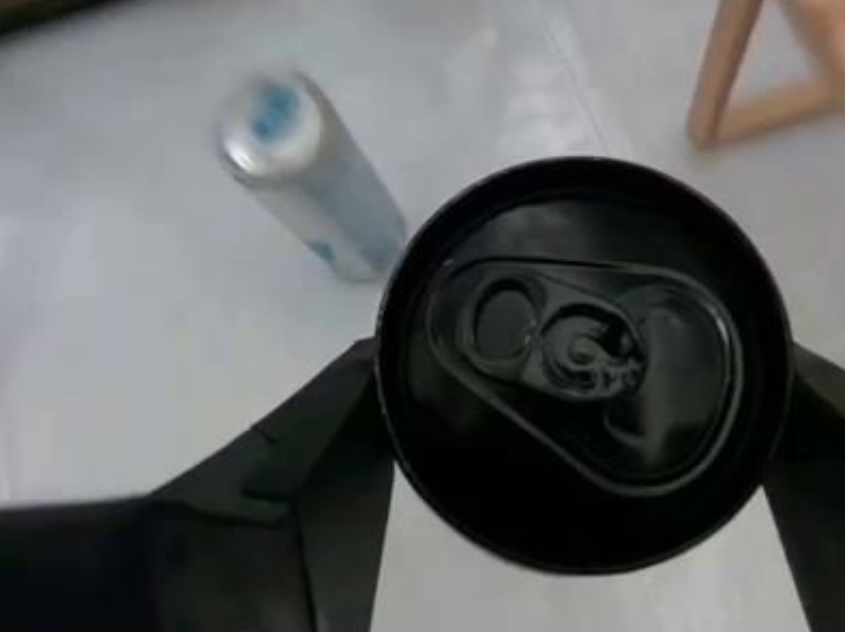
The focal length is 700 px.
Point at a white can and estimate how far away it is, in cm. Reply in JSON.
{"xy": [297, 161], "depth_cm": 28.5}
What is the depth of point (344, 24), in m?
0.48
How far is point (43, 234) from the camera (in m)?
0.44
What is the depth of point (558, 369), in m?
0.09
